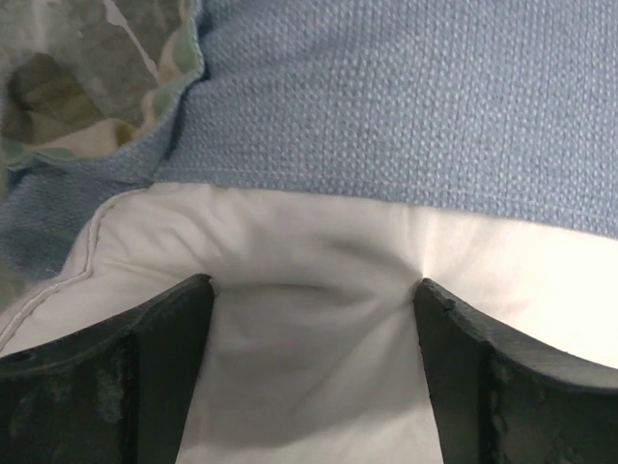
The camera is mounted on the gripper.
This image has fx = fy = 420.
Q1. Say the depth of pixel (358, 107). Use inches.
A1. 5 inches

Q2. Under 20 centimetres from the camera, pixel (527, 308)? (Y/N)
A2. Y

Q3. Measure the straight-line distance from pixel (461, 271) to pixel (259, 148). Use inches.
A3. 3 inches

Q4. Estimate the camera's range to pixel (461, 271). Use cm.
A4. 14 centimetres

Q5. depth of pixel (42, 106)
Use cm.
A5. 25 centimetres

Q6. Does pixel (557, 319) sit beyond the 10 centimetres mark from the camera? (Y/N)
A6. Y

